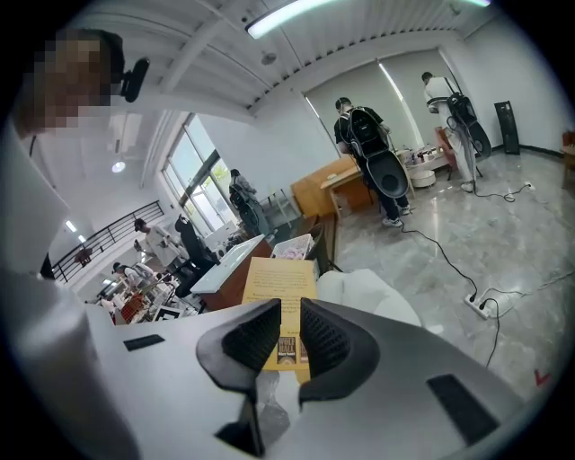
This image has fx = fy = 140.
With the spot at (x=380, y=177) as zero, what's the depth of the spot at (x=245, y=214)?
(1) 0.38 m (2) 1.25 m (3) 0.69 m (4) 0.21 m
Answer: 2
What's the distance to the spot at (x=347, y=210) from the camera position?
(1) 2.59 m (2) 3.76 m (3) 1.79 m
Answer: 1
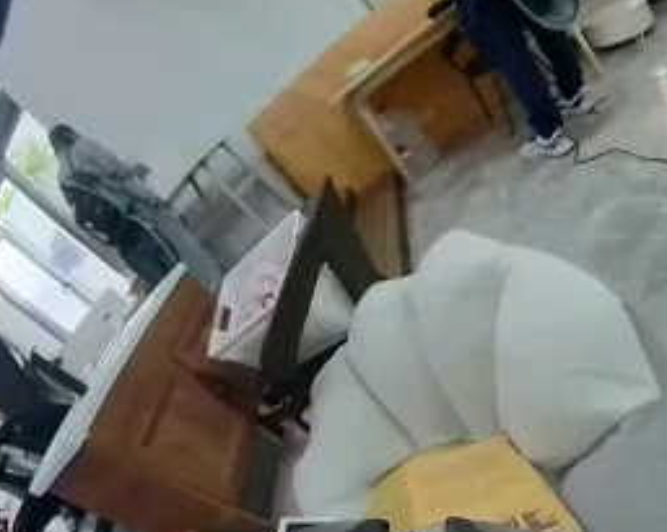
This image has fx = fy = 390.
What's the distance to the spot at (x=541, y=310) from the camera position?
(1) 0.60 m (2) 0.39 m (3) 0.92 m (4) 0.26 m
Answer: 2
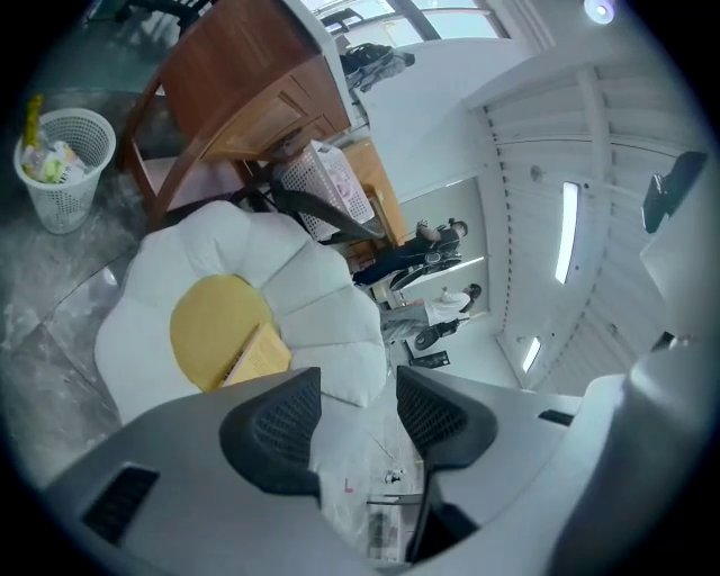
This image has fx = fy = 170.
What's the distance to the spot at (x=433, y=167) from the camera position?
(1) 5.14 m (2) 2.50 m
Answer: 2
